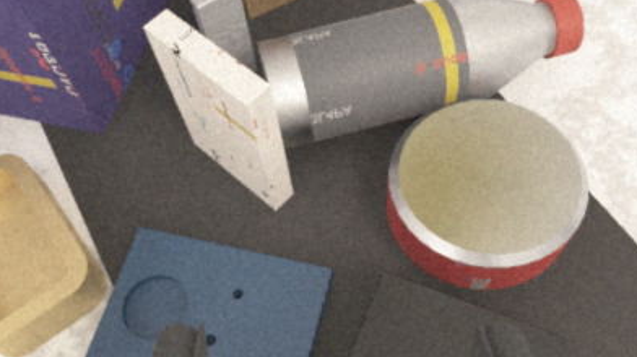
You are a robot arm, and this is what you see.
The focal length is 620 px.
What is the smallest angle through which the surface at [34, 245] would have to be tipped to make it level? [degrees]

0

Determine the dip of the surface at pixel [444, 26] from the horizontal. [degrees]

12

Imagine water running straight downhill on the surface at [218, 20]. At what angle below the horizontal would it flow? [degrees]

90

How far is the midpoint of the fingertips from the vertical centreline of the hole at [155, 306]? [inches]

4

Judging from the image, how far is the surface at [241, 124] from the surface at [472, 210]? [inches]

4

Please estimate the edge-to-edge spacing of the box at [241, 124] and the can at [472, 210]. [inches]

2

